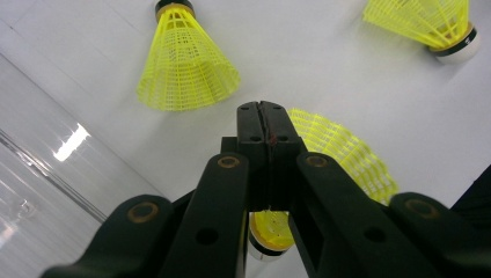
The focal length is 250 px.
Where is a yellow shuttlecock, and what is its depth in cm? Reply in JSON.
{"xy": [190, 79], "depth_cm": 18.8}
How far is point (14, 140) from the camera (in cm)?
18.5
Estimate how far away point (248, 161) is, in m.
0.081
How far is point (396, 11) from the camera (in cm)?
18.7
